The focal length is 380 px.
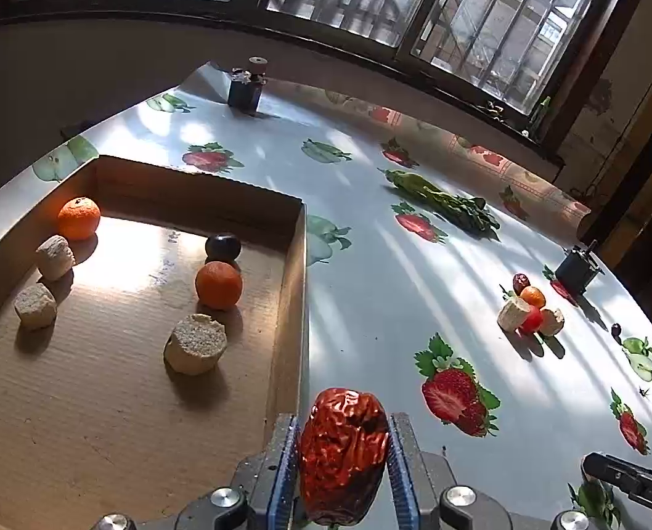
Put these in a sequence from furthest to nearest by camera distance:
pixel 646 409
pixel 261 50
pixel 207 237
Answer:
pixel 261 50 → pixel 646 409 → pixel 207 237

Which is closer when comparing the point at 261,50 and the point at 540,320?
the point at 540,320

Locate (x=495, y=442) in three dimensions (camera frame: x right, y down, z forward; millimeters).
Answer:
(124, 126, 234)

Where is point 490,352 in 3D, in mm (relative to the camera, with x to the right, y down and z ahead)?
(150, 77, 315)

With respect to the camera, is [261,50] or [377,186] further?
[261,50]

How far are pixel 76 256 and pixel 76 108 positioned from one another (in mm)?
1462

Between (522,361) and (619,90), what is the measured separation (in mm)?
1547

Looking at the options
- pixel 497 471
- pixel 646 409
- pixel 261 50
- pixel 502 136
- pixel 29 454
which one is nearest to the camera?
pixel 29 454

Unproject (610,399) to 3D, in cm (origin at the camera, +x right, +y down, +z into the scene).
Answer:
(33.1, 14.2, 32.8)

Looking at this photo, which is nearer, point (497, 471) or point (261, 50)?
point (497, 471)

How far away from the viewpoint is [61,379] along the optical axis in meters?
0.17

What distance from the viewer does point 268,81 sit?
68.8 cm

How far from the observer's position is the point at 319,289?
30.4cm

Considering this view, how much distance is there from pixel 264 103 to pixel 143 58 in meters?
0.87

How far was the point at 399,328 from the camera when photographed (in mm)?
298

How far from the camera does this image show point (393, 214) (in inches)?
18.53

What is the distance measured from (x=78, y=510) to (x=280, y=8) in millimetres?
1554

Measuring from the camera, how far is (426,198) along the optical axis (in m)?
0.54

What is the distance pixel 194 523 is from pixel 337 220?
1.177 feet

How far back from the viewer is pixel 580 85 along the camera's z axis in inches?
44.83

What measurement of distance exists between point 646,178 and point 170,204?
5.449 ft

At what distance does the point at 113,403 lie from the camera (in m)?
0.17

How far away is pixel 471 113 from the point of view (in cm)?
126.3
